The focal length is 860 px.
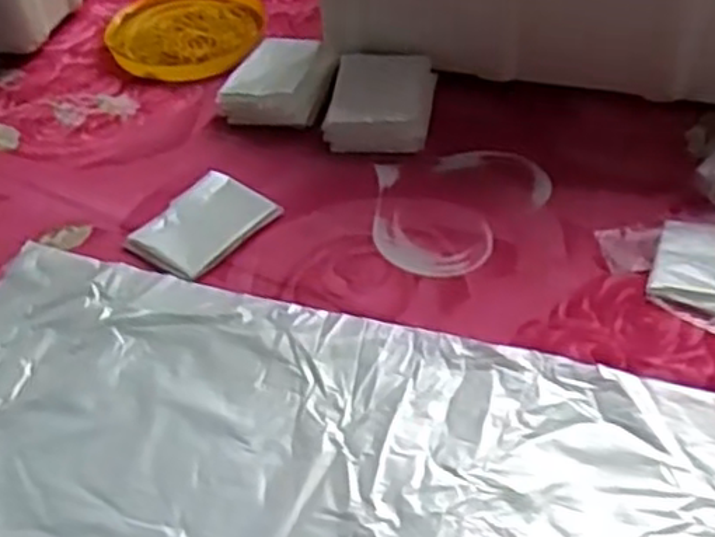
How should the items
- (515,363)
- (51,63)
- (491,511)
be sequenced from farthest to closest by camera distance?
1. (51,63)
2. (515,363)
3. (491,511)

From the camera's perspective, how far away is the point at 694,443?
425mm

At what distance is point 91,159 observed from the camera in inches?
24.15

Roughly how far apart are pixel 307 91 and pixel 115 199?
0.156 meters

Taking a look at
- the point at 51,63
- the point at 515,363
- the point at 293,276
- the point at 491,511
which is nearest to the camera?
the point at 491,511

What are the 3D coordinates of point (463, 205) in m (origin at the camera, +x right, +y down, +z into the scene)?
(0.069, -0.041, 0.560)

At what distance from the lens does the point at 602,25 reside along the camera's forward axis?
1.928 feet

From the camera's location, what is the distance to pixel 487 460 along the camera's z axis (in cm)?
42.7

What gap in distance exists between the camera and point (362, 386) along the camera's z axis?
1.520 ft

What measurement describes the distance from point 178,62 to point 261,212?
0.205 metres

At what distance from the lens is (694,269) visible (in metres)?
0.498

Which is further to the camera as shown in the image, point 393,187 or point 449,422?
point 393,187

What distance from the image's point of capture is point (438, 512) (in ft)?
1.344

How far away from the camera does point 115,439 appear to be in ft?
1.477

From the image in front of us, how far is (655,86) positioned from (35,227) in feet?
1.424

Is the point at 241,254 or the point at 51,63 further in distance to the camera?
the point at 51,63

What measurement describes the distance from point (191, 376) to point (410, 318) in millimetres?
128

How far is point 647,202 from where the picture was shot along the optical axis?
548mm

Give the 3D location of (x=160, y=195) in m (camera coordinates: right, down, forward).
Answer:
(-0.134, -0.049, 0.581)

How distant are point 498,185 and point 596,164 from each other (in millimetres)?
67

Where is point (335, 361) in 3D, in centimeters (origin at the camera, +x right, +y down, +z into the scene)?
(-1.2, 5.1, 47.6)

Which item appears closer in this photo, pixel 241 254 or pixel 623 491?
pixel 623 491

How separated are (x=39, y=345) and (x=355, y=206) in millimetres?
213
